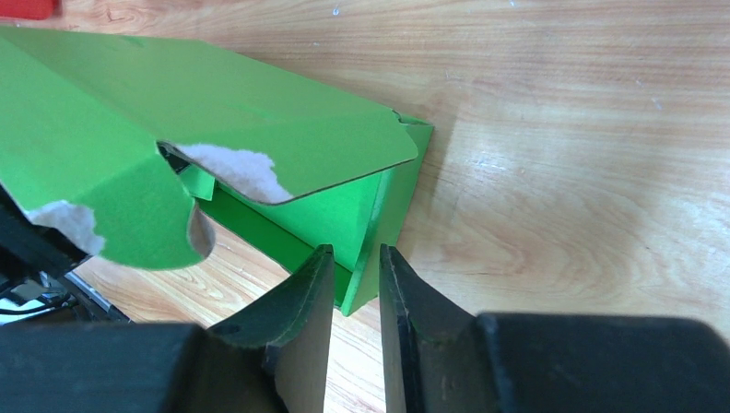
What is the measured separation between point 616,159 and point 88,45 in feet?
0.60

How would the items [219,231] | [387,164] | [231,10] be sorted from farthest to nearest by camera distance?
[219,231] → [231,10] → [387,164]

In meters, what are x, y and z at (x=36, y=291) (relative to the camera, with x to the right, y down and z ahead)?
(-0.128, 0.033, 0.149)

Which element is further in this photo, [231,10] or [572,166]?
[231,10]

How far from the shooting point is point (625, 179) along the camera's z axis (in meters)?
0.12

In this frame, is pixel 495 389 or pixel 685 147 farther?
pixel 685 147

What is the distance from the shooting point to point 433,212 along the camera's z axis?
158mm

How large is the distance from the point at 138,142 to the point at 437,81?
104 mm

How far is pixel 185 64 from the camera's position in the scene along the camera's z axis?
0.15 meters

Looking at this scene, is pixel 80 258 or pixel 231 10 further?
pixel 231 10

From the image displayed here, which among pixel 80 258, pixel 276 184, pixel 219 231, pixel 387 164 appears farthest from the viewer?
pixel 219 231

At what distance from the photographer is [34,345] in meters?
0.03

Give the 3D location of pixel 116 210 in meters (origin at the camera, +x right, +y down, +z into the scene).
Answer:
(-0.050, 0.001, 0.077)

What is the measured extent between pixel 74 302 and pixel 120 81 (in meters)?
0.40

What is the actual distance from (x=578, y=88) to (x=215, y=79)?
0.385 feet

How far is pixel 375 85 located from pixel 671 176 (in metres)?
0.10

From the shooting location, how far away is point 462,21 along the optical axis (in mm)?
139

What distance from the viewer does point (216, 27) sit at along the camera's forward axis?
216mm

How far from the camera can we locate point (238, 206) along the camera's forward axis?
21.6 cm

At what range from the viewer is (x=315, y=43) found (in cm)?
17.8

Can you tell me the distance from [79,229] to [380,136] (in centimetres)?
8.1

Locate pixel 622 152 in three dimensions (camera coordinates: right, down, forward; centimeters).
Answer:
(7.6, -1.6, 11.8)

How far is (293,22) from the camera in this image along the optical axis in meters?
0.18
